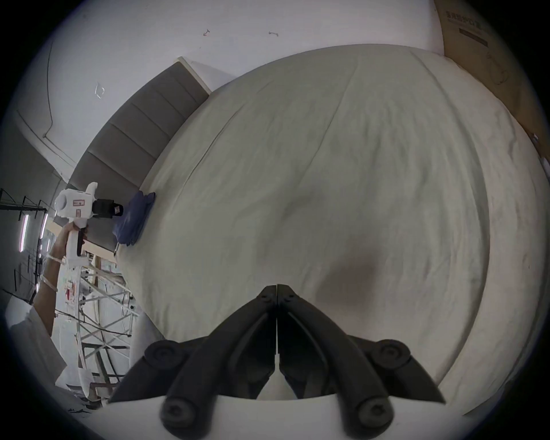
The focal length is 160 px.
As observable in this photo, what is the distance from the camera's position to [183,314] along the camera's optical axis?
0.582 ft

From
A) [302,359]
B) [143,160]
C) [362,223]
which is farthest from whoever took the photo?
[143,160]

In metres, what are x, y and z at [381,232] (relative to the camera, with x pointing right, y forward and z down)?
(0.095, 0.124, 0.011)

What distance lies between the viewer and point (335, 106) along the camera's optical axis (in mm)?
220

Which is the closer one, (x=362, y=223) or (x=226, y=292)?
(x=362, y=223)

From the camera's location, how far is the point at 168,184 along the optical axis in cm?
36.9

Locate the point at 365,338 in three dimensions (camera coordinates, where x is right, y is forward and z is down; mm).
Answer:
(73, 95, 94)

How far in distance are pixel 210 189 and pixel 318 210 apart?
0.18 m

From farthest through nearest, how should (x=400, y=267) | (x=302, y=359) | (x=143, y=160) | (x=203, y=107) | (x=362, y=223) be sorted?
(x=203, y=107) > (x=143, y=160) > (x=362, y=223) > (x=400, y=267) > (x=302, y=359)

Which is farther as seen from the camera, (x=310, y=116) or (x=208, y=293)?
(x=310, y=116)

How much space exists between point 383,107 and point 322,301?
284 millimetres

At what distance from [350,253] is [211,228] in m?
0.18

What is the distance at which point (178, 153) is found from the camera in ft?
1.48

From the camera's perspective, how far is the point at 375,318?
0.322 feet

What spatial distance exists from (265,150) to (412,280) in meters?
0.25

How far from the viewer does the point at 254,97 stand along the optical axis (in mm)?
382

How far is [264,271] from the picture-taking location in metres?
0.16

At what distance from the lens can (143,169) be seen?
1.923 ft

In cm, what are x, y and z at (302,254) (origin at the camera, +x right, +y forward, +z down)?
(2.5, 14.8, 3.2)

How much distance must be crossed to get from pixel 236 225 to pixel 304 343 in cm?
15.9

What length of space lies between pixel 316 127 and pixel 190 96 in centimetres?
99.2

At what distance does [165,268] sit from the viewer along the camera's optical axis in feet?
0.76

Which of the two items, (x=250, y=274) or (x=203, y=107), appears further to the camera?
(x=203, y=107)
